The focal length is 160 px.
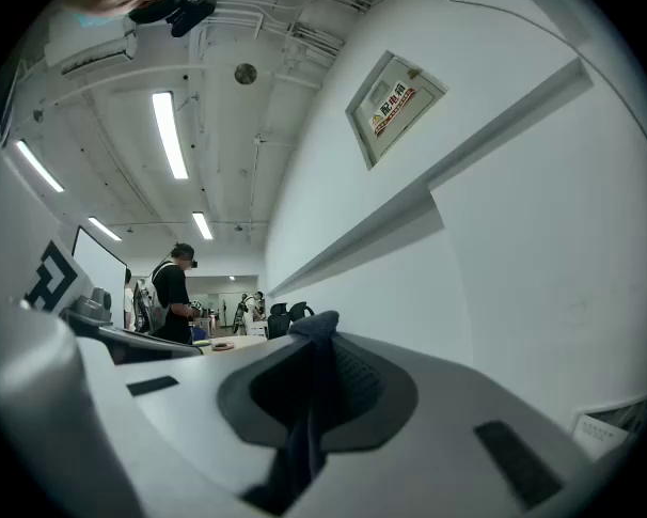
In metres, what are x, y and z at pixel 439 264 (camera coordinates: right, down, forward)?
(0.455, 0.024, 0.554)

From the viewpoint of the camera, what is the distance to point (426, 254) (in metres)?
0.60

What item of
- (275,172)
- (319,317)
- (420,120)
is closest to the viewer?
(319,317)

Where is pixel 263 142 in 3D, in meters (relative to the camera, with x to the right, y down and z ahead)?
(-0.706, -1.354, 1.558)

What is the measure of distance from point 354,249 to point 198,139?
2.48 meters

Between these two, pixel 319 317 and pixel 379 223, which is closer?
pixel 319 317

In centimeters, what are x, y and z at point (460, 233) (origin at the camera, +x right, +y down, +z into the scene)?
(41.1, -7.4, 39.3)

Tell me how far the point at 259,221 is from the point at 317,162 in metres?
2.73

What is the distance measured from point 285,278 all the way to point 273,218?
1.40 metres

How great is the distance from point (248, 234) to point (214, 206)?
132.8 centimetres

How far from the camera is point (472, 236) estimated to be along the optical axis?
36.1cm

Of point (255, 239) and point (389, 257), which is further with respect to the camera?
point (255, 239)

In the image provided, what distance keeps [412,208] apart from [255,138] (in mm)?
1819

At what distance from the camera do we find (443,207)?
434 millimetres

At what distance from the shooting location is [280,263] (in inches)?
99.00

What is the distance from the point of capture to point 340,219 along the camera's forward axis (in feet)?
3.00

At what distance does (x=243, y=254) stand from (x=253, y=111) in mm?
3827

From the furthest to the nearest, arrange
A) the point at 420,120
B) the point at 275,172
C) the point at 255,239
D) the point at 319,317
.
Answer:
the point at 255,239, the point at 275,172, the point at 420,120, the point at 319,317

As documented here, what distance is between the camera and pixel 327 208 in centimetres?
105.5

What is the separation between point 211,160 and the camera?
6.271 feet

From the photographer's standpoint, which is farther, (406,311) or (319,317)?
(406,311)

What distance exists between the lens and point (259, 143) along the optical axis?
1.56 m

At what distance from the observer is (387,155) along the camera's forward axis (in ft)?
1.85
